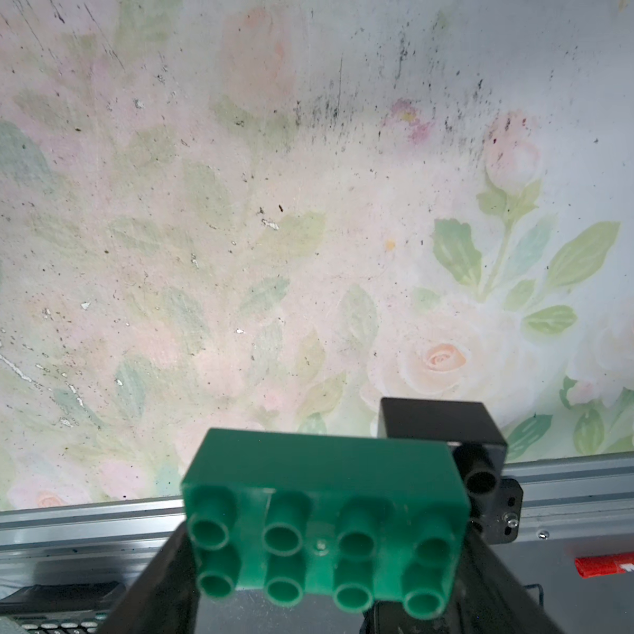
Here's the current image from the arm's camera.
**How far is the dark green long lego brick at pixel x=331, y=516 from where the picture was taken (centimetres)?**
Approximately 7.8 cm

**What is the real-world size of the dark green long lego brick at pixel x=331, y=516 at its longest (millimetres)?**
Approximately 61 mm

